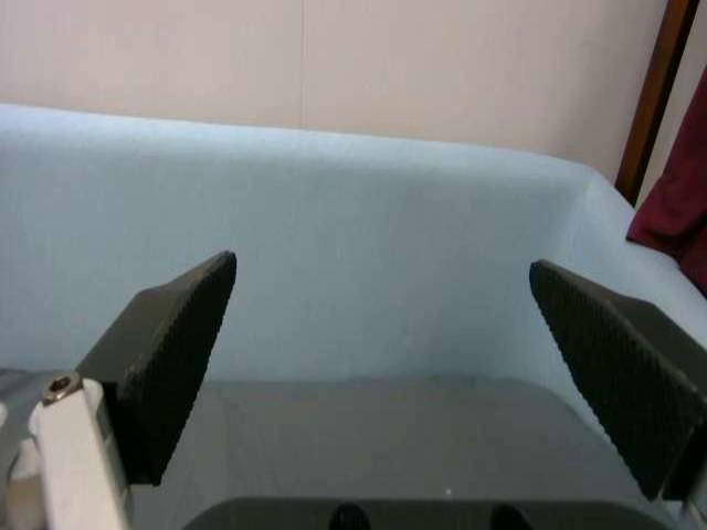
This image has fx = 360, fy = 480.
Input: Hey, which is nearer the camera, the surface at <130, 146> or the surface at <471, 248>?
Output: The surface at <130, 146>.
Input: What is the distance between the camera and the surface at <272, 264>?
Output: About 36.9 cm.
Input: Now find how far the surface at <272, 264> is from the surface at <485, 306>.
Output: About 24.0 cm.
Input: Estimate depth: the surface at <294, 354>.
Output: About 40.6 cm.
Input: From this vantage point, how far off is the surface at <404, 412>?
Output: About 43.5 cm.
